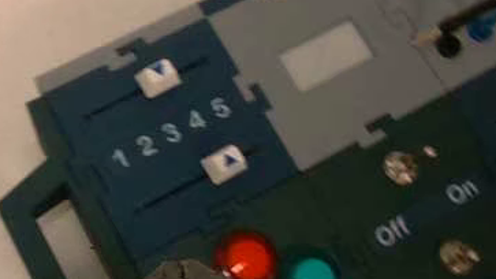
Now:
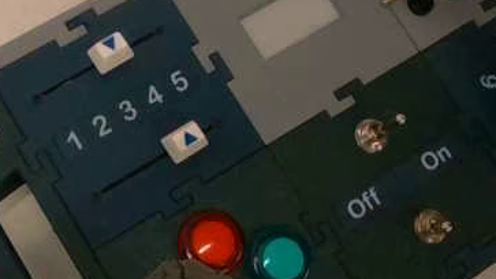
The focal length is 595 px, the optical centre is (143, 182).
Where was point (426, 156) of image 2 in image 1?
[452, 189]
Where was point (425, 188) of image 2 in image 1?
[451, 219]
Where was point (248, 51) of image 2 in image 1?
[285, 83]
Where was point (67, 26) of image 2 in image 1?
[118, 53]
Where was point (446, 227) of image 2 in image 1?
[472, 258]
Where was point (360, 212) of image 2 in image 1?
[388, 239]
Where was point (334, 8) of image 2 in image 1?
[367, 48]
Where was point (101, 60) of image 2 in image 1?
[150, 85]
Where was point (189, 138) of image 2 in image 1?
[229, 160]
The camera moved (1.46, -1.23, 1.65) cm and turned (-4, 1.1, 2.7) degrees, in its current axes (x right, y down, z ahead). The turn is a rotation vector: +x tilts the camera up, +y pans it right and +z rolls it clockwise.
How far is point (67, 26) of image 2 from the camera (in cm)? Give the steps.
Match in image 1: (118, 53)
Lens distortion: small
Without the rotation = (118, 53) rotated by (4, -1.1, -2.7) degrees = (99, 10)
Shift in x = 99 - 67 = 32 px
Pixels from centre = 99 - 143 = -44 px
Depth = (focal length · move right - pixels from centre · move ahead) / shift = (595 · 1.46 - (-44) · 1.65) / 32 = (868.7 - (-72.6)) / 32 = 941.3 / 32 = 29.4 cm
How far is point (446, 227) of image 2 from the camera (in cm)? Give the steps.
Match in image 1: (472, 258)
Lens distortion: small
Without the rotation = (472, 258) rotated by (4, -1.1, -2.7) degrees = (458, 201)
Shift in y = 201 - 227 = -26 px
Pixels from centre = 201 - 182 = 19 px
Depth = (focal length · move down - pixels from centre · move ahead) / shift = (595 · (-1.23) - 19 · 1.65) / (-26) = (-731.85 - 31.35) / (-26) = -763.2 / (-26) = 29.4 cm
